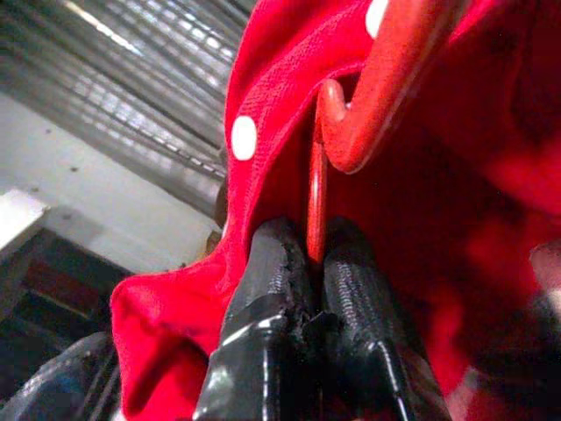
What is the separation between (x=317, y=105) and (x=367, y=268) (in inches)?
1.47

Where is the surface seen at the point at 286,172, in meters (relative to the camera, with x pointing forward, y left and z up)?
(0.086, -0.002, 0.008)

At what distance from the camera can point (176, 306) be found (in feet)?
0.382

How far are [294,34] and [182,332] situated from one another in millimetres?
97

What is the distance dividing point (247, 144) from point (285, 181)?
1.7cm

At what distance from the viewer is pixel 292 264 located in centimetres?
6.9

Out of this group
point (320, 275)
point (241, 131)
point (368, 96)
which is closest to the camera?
point (368, 96)

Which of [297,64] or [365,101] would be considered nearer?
[365,101]

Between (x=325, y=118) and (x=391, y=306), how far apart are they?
3.7cm

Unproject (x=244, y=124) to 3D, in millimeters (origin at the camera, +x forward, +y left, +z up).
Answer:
(99, 10, 23)

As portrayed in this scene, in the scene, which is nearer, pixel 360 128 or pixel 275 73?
pixel 360 128

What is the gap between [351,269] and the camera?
0.069m

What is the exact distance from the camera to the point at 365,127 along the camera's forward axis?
0.055 m

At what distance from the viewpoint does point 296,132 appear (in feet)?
0.274

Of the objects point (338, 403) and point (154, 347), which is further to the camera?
point (154, 347)

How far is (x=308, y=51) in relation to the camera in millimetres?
88

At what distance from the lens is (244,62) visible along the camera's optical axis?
10.6 cm

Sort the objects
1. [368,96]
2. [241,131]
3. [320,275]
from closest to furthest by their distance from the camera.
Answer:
1. [368,96]
2. [320,275]
3. [241,131]

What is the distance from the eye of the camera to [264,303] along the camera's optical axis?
0.198 feet

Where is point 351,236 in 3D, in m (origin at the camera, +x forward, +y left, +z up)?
(0.080, -0.016, -0.007)

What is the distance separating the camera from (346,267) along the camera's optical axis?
0.070 meters
